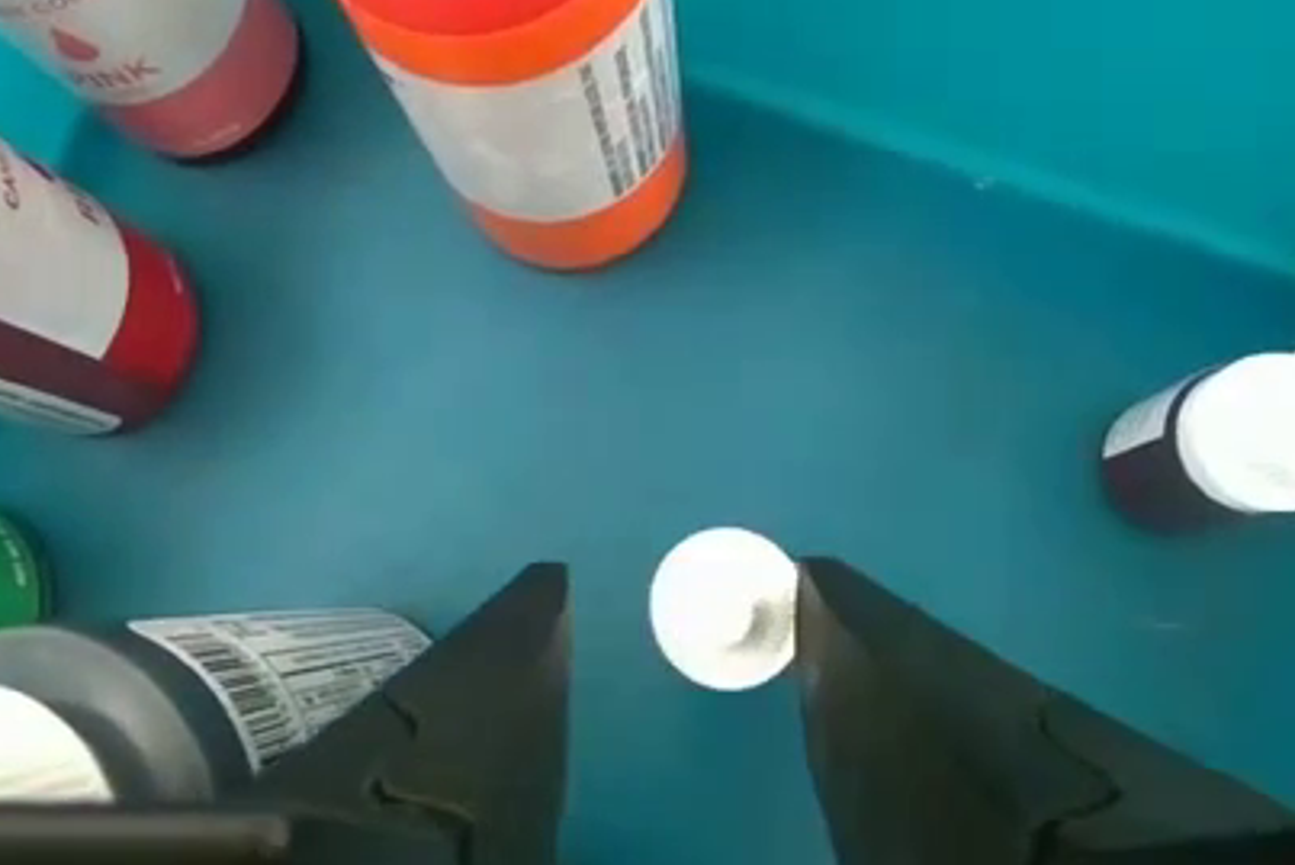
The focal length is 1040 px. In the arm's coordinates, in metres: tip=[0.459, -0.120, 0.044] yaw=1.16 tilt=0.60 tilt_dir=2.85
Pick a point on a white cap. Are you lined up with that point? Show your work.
White cap: pixel (1248, 445)
Spot straight below the gripper: (692, 616)
Offset right in the picture ~ 0.064 m
Offset up in the picture ~ 0.018 m
Picture right, in the arm's axes = (cos(yaw), sin(yaw)) = (cos(1.16), sin(1.16)) = (0.399, 0.917)
Picture up, in the arm's axes = (-sin(yaw), cos(yaw)) = (-0.917, 0.399)
Move = offset right * picture right + offset up * picture up = 0.064 * (0.399, 0.917) + 0.018 * (-0.917, 0.399) = (0.009, 0.066) m
Goal = tip + move = (0.459, -0.120) + (0.009, 0.066) = (0.468, -0.054) m
Length of the move = sqrt(0.009**2 + 0.066**2) = 0.067 m
Lined up (within 0.02 m)? 0.067 >= 0.02, so no
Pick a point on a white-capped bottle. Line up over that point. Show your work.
White-capped bottle: pixel (721, 615)
Spot straight below the gripper: (692, 616)
Offset right in the picture ~ 0.003 m
Offset up in the picture ~ 0.000 m
Picture right, in the arm's axes = (cos(yaw), sin(yaw)) = (cos(1.16), sin(1.16)) = (0.399, 0.917)
Picture up, in the arm's axes = (-sin(yaw), cos(yaw)) = (-0.917, 0.399)
Move = offset right * picture right + offset up * picture up = 0.003 * (0.399, 0.917) + 0.000 * (-0.917, 0.399) = (0.001, 0.003) m
Goal = tip + move = (0.459, -0.120) + (0.001, 0.003) = (0.460, -0.117) m
Length of the move = sqrt(0.001**2 + 0.003**2) = 0.003 m
Lined up already (within 0.02 m)? 0.003 < 0.02, so yes
